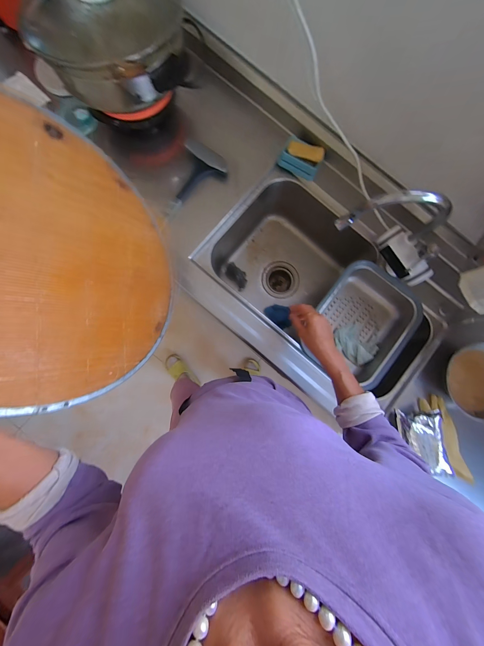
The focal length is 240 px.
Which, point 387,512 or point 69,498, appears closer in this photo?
point 387,512

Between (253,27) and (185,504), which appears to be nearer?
(185,504)

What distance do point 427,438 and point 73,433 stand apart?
1576mm

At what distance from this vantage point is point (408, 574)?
0.508 ft

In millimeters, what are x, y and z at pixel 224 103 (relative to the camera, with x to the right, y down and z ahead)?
(-53, -646, 699)

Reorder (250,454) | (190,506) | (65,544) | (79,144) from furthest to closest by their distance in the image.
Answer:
(79,144)
(65,544)
(250,454)
(190,506)

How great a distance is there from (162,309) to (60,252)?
200 mm

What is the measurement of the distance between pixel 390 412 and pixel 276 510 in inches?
23.81

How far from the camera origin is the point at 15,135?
33.4cm

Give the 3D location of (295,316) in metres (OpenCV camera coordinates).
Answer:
(0.122, -0.015, 0.543)

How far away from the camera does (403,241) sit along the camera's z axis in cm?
60.6

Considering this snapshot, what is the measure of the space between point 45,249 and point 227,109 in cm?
67.6

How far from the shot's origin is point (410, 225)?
60.1 centimetres

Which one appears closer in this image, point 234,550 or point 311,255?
point 234,550

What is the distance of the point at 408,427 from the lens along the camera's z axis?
2.028 feet

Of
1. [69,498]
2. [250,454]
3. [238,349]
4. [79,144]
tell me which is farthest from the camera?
[238,349]

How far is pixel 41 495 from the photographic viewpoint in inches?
11.79

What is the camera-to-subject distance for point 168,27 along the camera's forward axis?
48.4 centimetres

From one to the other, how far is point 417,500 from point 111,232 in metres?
0.549

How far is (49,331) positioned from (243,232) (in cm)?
64.2

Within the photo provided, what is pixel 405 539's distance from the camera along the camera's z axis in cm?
17.0

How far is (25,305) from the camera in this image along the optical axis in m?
0.323

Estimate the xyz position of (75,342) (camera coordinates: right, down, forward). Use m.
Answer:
(-0.259, 0.031, 0.369)
